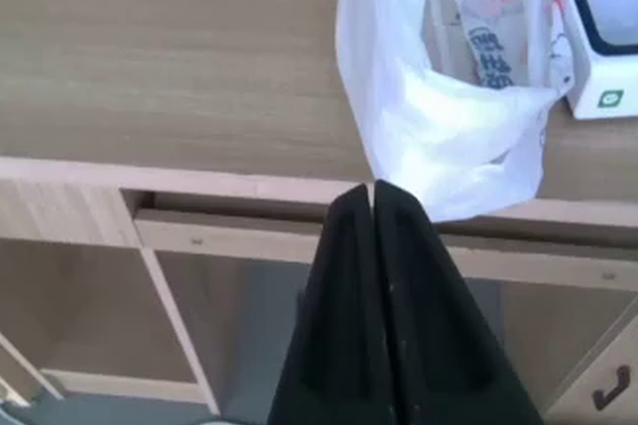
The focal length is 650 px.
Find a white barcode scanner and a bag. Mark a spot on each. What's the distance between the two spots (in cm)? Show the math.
White barcode scanner: pixel (629, 24), depth ~ 52.5 cm
Bag: pixel (453, 46), depth ~ 57.7 cm
Gap across the image ~ 13.2 cm
Depth gap = 57.7 - 52.5 = 5.2 cm
Distance = sqrt(gap across the image**2 + depth gap**2) = sqrt(13.2**2 + 5.2**2) = 14.2 cm
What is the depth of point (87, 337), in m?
1.105
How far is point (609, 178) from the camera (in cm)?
51.4
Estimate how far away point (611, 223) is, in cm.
52.0
